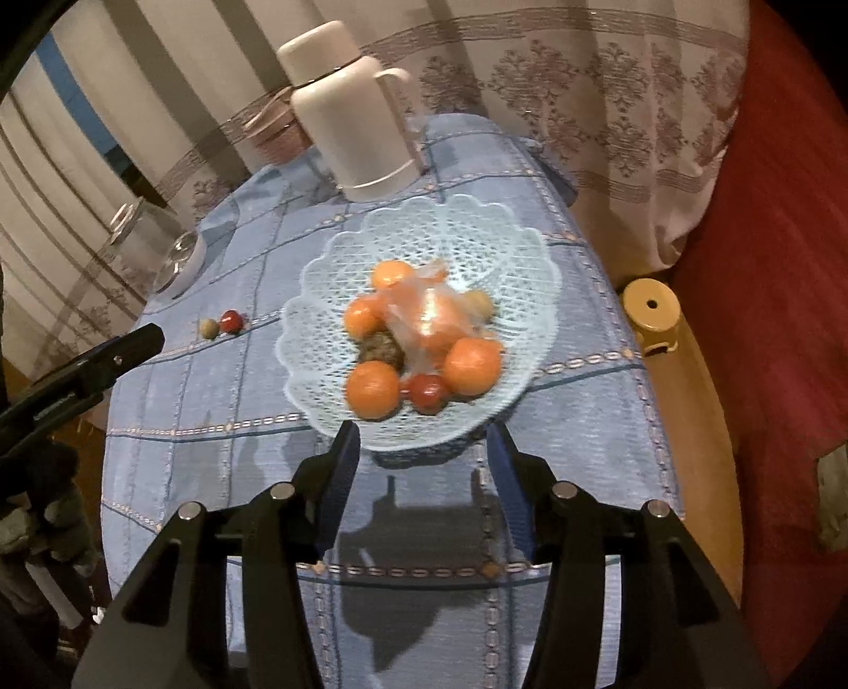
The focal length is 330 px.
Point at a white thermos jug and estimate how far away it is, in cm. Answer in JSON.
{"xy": [345, 104], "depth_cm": 28.1}
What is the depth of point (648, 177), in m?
0.521
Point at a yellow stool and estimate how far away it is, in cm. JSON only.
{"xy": [652, 307], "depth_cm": 78.9}
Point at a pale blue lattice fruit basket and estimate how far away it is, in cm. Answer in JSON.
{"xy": [498, 257], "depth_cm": 25.7}
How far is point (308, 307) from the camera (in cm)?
27.7
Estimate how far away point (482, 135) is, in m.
0.406
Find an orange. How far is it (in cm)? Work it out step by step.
Pixel: (372, 388)
Endpoints: (372, 360), (372, 420)
Size in pixels = 420 - 360 = 60 px
Physical size ≈ 4.0 cm
Depth = focal length * physical size / size in pixels = 330 * 4.0 / 60 = 22.0 cm
